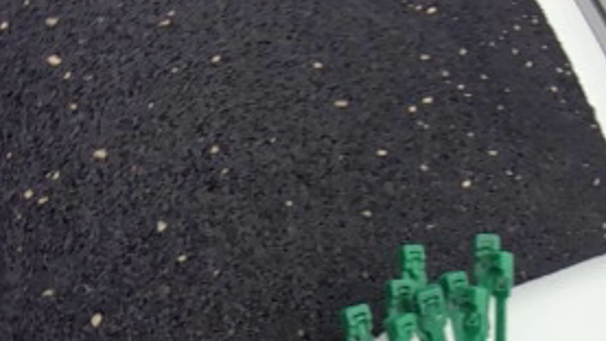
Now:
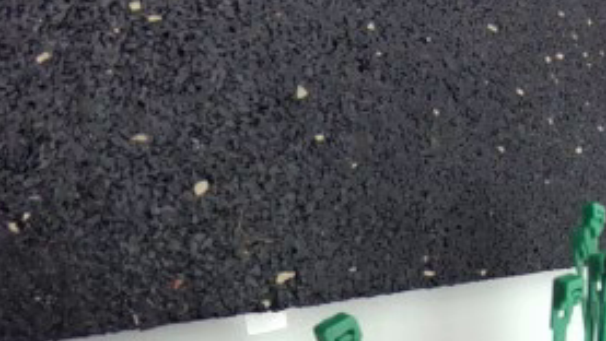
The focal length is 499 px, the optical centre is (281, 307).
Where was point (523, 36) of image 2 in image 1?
[379, 96]
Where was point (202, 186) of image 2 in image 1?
[97, 319]
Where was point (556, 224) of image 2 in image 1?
[451, 263]
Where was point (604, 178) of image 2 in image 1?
[507, 199]
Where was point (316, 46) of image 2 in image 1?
[168, 184]
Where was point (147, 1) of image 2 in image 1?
[36, 187]
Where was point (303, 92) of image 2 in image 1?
[162, 226]
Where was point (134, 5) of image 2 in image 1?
[27, 193]
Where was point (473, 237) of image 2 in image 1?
[351, 301]
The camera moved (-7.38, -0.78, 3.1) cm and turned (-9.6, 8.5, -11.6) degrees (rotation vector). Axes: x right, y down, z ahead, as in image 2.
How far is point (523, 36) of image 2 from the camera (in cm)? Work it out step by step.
In image 1: (379, 96)
Lens distortion: too large to triangulate
Depth ≈ 18.9 cm
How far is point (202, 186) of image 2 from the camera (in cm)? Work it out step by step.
In image 1: (97, 319)
Lens distortion: too large to triangulate
Depth ≈ 14.3 cm
